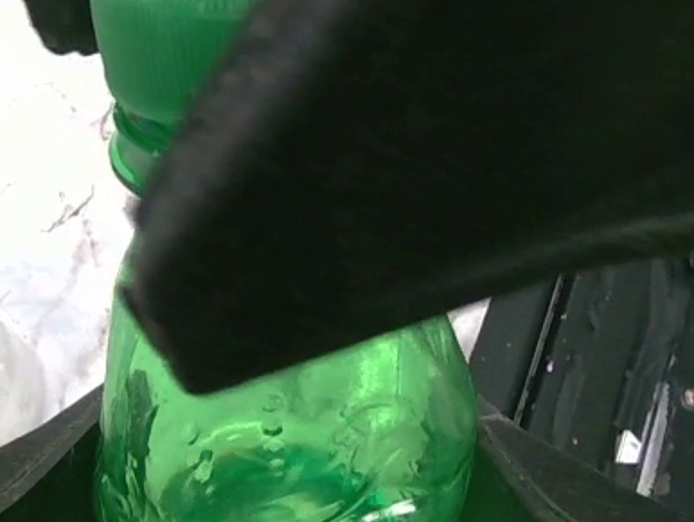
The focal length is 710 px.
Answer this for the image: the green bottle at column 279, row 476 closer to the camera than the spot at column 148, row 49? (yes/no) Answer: no
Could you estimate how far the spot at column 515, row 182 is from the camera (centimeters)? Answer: 4.0 cm
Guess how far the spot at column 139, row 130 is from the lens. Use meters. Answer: 0.071 m
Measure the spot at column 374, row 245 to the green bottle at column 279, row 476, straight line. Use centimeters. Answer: 5.3 cm
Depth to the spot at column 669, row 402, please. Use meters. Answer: 0.350 m
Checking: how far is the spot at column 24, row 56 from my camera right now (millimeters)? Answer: 315 mm
